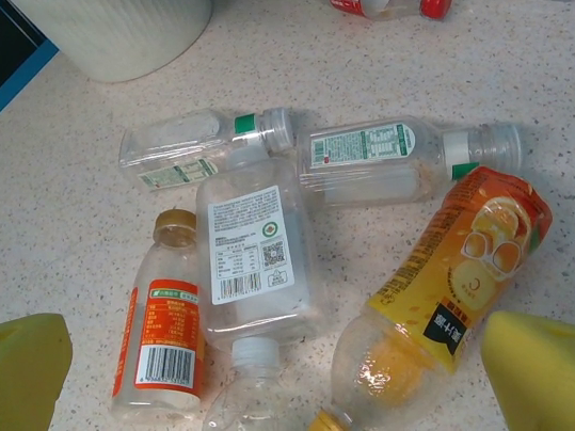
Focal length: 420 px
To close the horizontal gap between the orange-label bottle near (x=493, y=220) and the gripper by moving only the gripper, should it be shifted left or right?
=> Right.
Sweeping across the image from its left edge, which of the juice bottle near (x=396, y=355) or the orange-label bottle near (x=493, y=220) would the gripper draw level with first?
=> The juice bottle.
